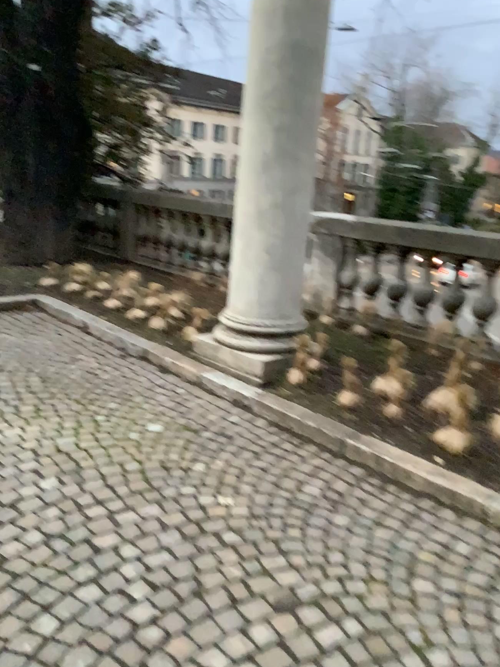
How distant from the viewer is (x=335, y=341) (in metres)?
4.58

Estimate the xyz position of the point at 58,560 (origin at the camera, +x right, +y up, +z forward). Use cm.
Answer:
(-72, -85, 231)

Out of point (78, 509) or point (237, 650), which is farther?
point (78, 509)

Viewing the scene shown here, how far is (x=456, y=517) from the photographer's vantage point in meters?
2.87

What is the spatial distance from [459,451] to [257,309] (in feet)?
5.24

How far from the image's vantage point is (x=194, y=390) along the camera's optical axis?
4133 mm

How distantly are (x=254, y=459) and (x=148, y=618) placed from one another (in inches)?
49.9

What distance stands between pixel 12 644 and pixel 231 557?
0.84 meters

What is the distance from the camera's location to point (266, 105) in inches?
151

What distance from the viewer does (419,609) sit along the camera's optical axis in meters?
2.23

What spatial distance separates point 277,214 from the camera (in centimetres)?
395

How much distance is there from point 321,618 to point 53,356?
292 centimetres

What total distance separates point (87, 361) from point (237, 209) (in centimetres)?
153

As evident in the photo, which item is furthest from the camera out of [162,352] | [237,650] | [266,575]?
[162,352]

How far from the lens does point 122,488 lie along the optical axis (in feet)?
9.20

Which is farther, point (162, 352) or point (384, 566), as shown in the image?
point (162, 352)

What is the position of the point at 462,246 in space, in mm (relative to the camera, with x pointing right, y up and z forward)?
(1613, 662, 4623)

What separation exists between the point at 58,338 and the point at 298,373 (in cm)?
192

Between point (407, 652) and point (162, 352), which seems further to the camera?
point (162, 352)

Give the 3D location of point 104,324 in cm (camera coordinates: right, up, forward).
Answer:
(-116, 7, 485)

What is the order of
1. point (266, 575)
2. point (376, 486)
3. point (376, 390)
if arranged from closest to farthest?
point (266, 575), point (376, 486), point (376, 390)

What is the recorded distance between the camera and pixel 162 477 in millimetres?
2951

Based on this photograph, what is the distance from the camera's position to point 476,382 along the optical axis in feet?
13.9
